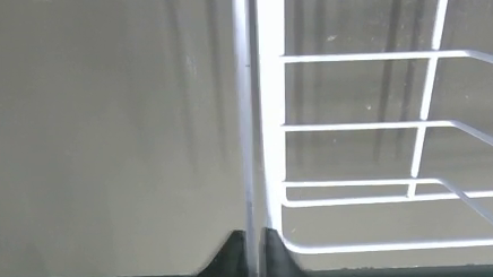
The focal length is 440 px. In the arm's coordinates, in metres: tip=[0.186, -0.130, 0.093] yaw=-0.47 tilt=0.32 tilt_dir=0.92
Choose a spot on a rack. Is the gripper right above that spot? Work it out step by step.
Rack: pixel (271, 57)
Where the gripper would land: (245, 140)
Error right in the picture ≈ 0.013 m
Error up in the picture ≈ 0.039 m
Picture right, in the arm's axes = (cos(yaw), sin(yaw)) = (cos(-0.47), sin(-0.47)) = (0.892, -0.453)
Picture up, in the arm's axes = (-sin(yaw), cos(yaw)) = (0.453, 0.892)
Move = error right · picture right + error up · picture up = 0.013 · (0.892, -0.453) + 0.039 · (0.453, 0.892) = (0.029, 0.029) m
Goal = tip + move = (0.186, -0.130) + (0.029, 0.029) = (0.215, -0.101) m
Distance to move = √(0.029² + 0.029²) = 0.041 m
Lined up (within 0.02 m)? 0.041 ≥ 0.02, so no
